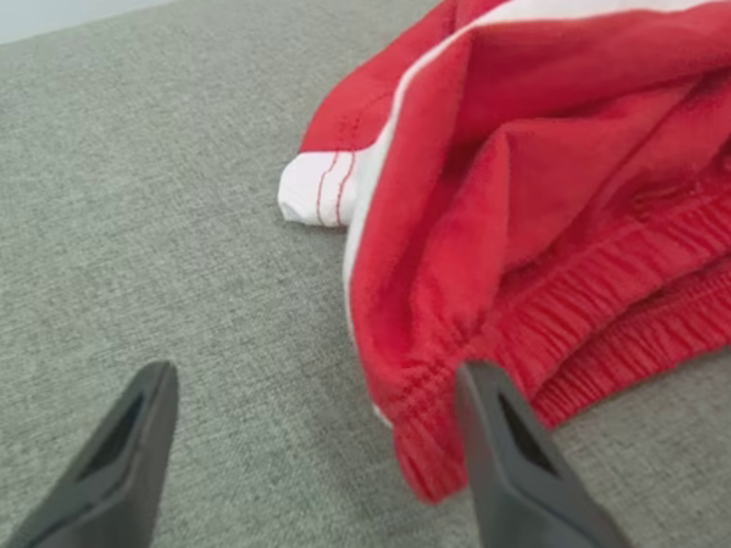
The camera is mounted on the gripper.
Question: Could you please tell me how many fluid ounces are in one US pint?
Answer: 16 US fluid ounces

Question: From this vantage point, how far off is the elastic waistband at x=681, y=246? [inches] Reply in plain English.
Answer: I'd say 6.5 inches.

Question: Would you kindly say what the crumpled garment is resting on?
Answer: The garment is lying on a grey surface that looks like woven fabric.

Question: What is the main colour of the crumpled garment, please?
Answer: The garment is mainly red.

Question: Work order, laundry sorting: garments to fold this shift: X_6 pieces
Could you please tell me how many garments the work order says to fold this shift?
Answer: The work order says to fold X_6 pieces this shift.

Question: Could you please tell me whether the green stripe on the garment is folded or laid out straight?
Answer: The stripe is actually white rather than green, and it is folded along with the garment.

